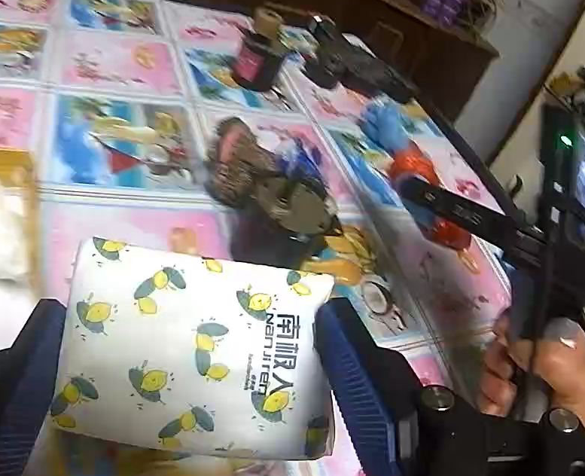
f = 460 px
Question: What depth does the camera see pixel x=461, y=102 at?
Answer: Approx. 1793mm.

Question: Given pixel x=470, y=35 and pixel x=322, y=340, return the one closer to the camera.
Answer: Pixel x=322, y=340.

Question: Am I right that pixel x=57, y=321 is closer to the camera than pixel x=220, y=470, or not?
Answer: Yes.

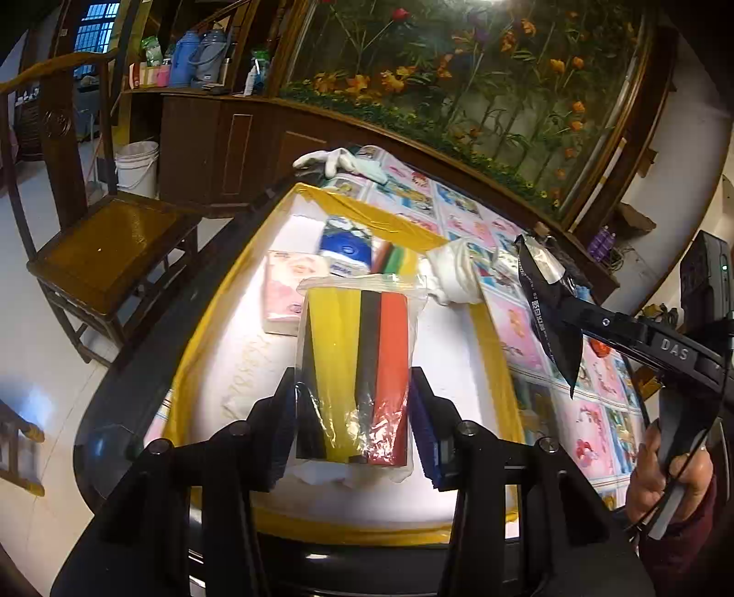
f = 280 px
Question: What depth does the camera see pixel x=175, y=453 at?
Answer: Approx. 62mm.

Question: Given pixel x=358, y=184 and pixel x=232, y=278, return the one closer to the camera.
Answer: Pixel x=232, y=278.

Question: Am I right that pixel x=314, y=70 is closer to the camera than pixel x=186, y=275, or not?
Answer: No.

